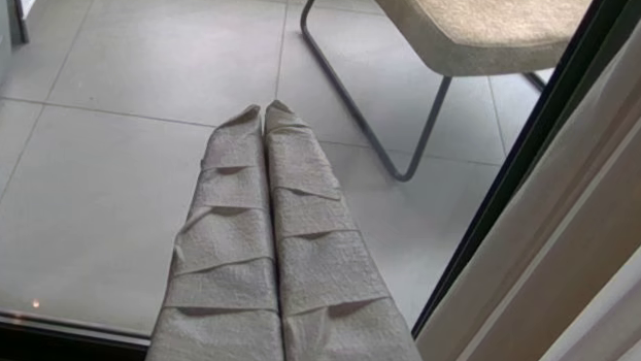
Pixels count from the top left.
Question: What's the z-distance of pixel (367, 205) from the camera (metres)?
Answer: I'd say 1.33 metres.

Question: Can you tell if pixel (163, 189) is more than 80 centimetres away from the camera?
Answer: yes

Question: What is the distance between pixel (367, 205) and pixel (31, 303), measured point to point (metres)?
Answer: Looks like 0.65 metres.

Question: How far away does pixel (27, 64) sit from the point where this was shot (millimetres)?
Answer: 1402 millimetres, roughly.

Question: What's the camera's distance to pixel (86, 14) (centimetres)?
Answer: 152 centimetres from the camera.

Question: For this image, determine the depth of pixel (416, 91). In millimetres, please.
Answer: Its depth is about 1530 millimetres.

